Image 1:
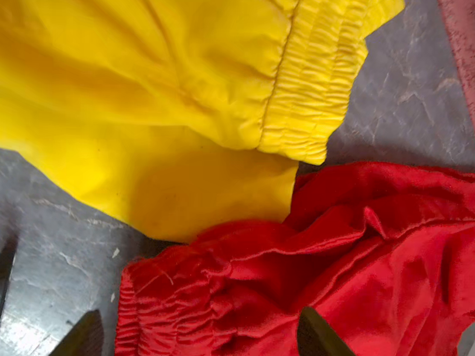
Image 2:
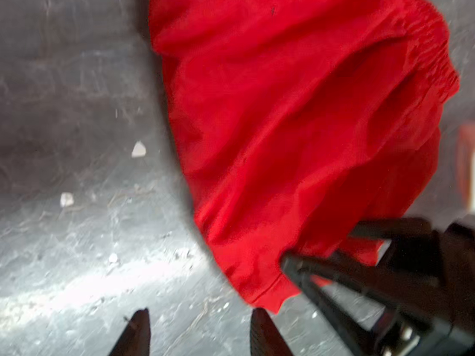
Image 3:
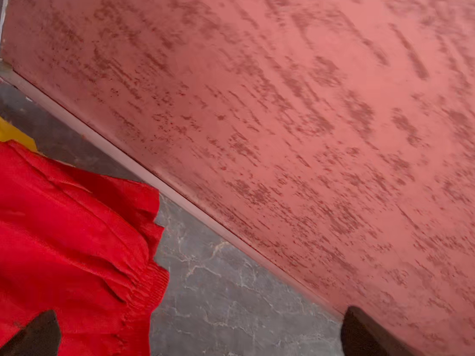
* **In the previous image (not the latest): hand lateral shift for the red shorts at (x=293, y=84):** 0.058 meters right
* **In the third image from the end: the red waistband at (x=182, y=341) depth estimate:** 0.145 meters
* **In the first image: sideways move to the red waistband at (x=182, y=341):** 0.007 meters left
